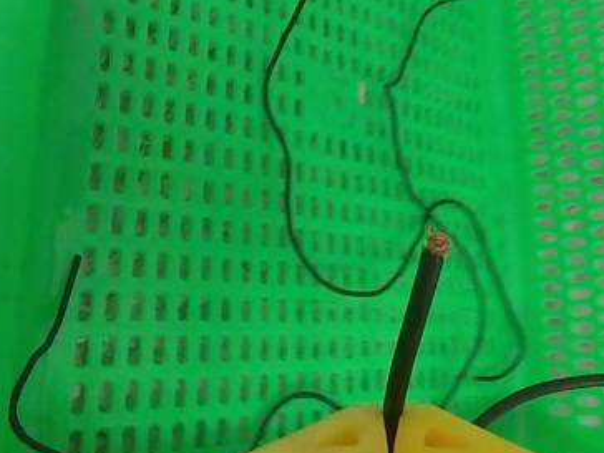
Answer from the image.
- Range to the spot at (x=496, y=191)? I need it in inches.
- 11.1in
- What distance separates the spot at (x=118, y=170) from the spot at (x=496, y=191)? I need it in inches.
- 6.6in
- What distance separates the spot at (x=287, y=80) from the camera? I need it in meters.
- 0.227m
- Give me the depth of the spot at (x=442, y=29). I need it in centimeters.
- 28.2cm
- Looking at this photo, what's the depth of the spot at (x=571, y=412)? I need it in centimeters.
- 25.7cm
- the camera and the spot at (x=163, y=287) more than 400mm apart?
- nope
